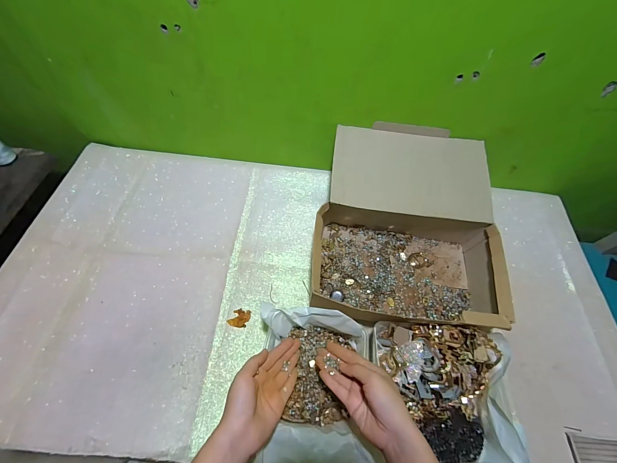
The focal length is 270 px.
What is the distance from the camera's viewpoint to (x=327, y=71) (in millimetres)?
508

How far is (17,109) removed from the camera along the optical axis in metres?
0.618

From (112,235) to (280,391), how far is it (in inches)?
18.66

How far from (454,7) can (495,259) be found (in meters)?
0.416

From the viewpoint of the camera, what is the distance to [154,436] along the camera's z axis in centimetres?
41.8

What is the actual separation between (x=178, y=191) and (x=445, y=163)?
592 millimetres

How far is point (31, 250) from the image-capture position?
539 mm

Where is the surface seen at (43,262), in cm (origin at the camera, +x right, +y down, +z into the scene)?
(-51.2, 5.9, 53.1)

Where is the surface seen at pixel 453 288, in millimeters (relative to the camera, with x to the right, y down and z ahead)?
(294, 115, 559)

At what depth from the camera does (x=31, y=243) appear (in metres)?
0.546

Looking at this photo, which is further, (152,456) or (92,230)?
(92,230)

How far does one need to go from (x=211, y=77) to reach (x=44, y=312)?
1.732 ft

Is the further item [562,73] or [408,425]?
[562,73]

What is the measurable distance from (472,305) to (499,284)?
0.281 feet

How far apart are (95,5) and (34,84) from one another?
268 millimetres

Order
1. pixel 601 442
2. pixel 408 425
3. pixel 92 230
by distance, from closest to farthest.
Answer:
1. pixel 408 425
2. pixel 601 442
3. pixel 92 230

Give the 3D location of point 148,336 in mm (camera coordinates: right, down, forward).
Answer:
(-283, 186, 486)

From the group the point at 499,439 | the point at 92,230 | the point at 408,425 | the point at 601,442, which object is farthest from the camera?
the point at 92,230

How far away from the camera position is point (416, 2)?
43.4 cm

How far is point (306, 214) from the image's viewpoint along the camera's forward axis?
0.635 metres

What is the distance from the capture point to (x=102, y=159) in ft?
2.150

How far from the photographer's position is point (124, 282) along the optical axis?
53.3 cm

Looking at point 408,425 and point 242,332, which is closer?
point 408,425
